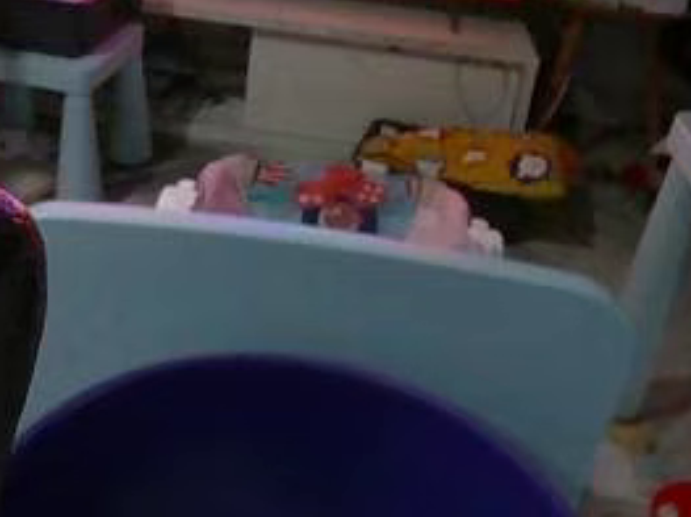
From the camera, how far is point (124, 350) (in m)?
0.600

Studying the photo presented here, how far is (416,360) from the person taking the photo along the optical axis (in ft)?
1.932

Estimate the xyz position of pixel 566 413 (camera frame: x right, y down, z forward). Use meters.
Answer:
(0.119, 0.082, 0.592)

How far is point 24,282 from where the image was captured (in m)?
0.090

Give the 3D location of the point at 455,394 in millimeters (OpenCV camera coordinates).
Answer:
(60, 73, 595)

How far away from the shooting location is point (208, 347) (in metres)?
0.596

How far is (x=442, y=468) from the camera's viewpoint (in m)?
0.543

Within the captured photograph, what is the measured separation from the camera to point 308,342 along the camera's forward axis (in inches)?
23.22

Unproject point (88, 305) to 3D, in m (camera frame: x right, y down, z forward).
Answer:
(-0.142, 0.025, 0.591)

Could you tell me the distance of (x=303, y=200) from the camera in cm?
154.2

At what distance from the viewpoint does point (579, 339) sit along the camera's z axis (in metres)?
0.577

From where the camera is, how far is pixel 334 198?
5.064ft
